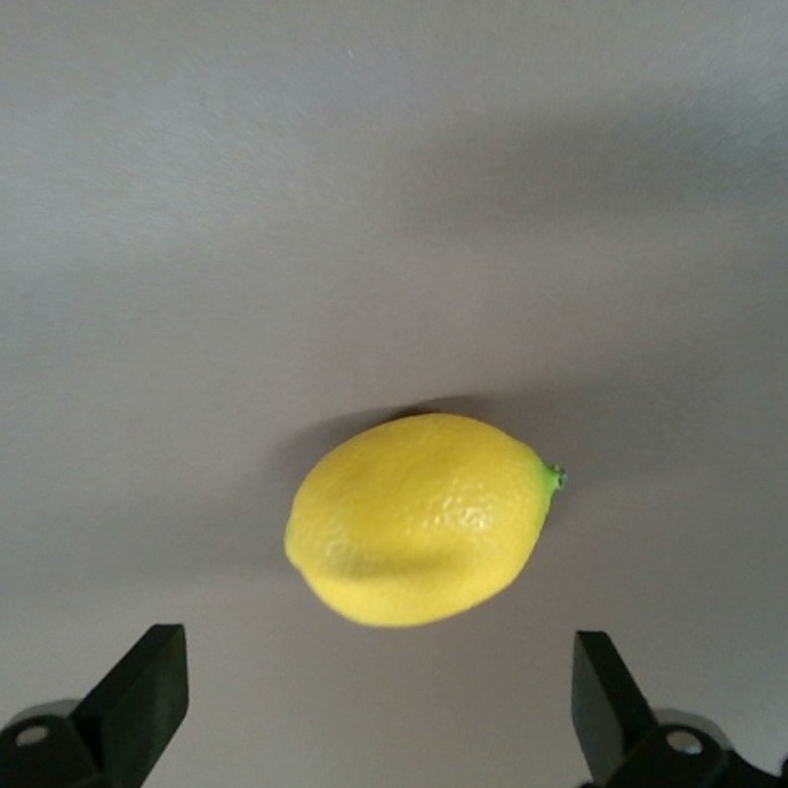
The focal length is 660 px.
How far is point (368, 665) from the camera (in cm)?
27.5
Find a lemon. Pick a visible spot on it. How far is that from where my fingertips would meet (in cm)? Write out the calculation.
Where the fingertips would meet: pixel (380, 662), depth ≈ 16.4 cm
Lemon: pixel (419, 519), depth ≈ 18.8 cm
Forward = object depth − fingertip depth = 18.8 − 16.4 = 2.4 cm
Right of the fingertips ≈ 1.0 cm
Down from the fingertips ≈ -3.2 cm
Straight-line distance = √(forward² + right² + down²) = √(2.4² + 1.0² + (-3.2)²) = 4.1 cm
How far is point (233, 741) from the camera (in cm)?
29.0
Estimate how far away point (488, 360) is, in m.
0.23
